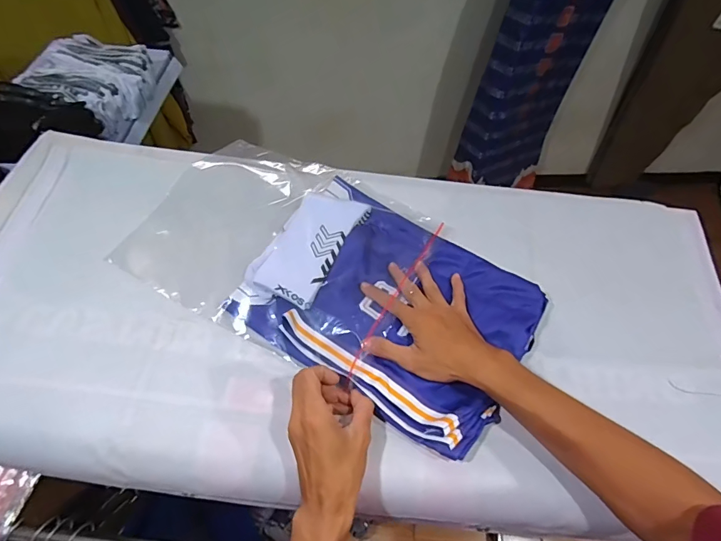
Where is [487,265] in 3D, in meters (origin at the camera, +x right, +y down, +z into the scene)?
(0.173, -0.007, 0.576)

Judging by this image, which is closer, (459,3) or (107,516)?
(107,516)

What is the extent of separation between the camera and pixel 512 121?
148.8cm

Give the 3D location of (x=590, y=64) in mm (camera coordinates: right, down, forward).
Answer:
(923, -825, 1707)

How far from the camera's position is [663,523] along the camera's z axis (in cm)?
37.7

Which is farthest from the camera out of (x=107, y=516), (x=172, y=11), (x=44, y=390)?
(x=172, y=11)

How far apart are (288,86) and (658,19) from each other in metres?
1.312

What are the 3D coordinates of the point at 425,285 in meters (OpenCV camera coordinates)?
(0.085, 0.020, 0.555)

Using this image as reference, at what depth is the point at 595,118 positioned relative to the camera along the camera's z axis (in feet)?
5.897

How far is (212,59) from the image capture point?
58.66 inches

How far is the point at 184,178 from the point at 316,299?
297 millimetres

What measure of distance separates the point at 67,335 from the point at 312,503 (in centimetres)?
36.0

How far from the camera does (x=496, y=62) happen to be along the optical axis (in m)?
1.341

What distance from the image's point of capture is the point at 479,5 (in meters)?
1.448

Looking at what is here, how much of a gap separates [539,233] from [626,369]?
0.209 m

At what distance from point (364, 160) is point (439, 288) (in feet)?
4.300

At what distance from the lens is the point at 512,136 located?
60.96 inches

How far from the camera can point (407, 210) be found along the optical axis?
628 mm

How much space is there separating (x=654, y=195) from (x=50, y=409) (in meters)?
2.280

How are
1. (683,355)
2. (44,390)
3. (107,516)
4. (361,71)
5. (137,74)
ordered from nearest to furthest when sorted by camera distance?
1. (44,390)
2. (683,355)
3. (107,516)
4. (137,74)
5. (361,71)

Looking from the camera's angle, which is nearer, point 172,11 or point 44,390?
point 44,390

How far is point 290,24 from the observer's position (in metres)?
1.464

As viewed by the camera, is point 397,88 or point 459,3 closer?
point 459,3
